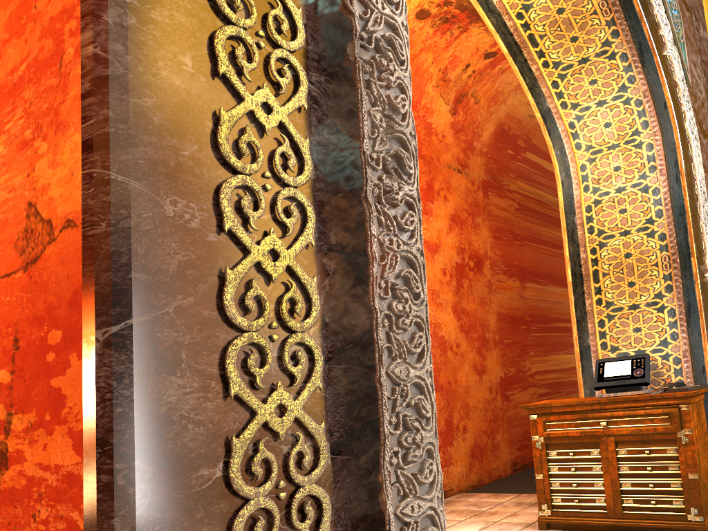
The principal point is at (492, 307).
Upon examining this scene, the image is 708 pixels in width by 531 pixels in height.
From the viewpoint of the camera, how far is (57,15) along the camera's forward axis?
45.7 inches

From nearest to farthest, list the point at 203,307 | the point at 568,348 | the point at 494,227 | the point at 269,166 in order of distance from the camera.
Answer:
the point at 203,307
the point at 269,166
the point at 494,227
the point at 568,348

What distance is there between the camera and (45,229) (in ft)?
3.73

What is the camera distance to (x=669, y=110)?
484 cm

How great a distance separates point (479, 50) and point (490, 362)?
3.91 m

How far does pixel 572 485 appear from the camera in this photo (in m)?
4.79

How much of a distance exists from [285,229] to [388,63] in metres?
0.56

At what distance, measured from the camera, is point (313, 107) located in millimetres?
1490

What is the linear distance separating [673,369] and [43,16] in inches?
176

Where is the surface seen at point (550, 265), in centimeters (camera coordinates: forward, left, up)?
(976, -88, 69)

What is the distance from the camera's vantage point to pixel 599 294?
518cm

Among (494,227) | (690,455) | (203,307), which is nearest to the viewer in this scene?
(203,307)

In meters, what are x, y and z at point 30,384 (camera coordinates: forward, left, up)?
(1.14, 0.90, -0.15)

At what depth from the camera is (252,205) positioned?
1.30 m

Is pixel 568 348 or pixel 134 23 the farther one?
pixel 568 348

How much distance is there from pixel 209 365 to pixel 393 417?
438mm

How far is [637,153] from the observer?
16.6 feet

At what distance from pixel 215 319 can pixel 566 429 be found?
393 cm

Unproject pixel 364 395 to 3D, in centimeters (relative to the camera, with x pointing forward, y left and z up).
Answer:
(150, 33, -22)

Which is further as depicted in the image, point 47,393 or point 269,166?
point 269,166

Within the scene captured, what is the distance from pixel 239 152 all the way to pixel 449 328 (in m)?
5.92

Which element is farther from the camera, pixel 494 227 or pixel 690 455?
pixel 494 227

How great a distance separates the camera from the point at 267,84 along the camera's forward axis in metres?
1.36
